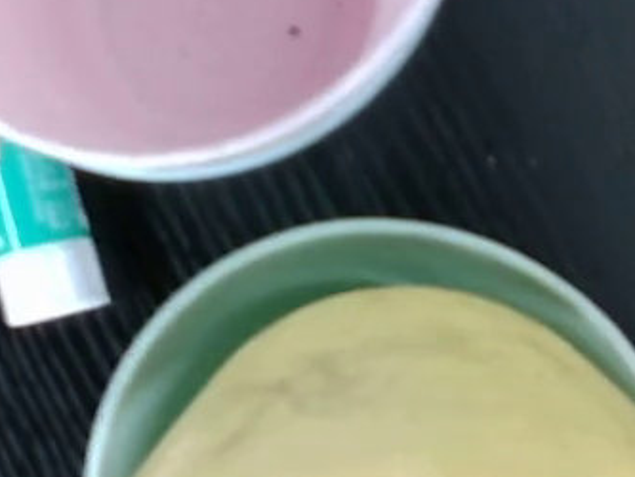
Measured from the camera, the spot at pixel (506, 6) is 24.1 centimetres away.
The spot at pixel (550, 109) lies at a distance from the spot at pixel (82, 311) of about 10.5 centimetres.
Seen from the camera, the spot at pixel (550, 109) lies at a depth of 24.0 centimetres.
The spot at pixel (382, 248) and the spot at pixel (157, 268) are 4.9 centimetres apart.
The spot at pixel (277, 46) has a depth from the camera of 23.5 centimetres.
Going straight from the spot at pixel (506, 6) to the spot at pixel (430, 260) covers 5.6 centimetres.
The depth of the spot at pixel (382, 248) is 22.6 centimetres.
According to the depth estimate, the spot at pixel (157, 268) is 24.0 centimetres from the camera.
